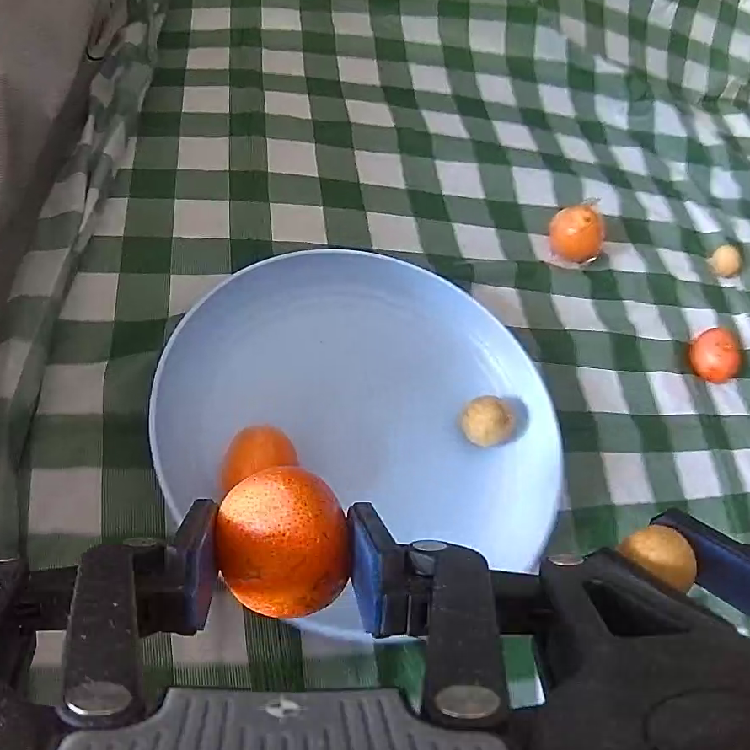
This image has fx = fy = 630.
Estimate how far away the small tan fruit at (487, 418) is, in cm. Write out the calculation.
Actual span ≈ 2.5 cm
Endpoints: (487, 395), (487, 447)
Span in the image = 447 − 395 = 52 px
Depth = focal length × actual span ÷ span in the image = 630 × 2.5 ÷ 52 = 30.3 cm
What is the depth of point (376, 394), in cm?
30.4
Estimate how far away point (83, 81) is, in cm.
35.5
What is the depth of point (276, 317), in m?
0.311
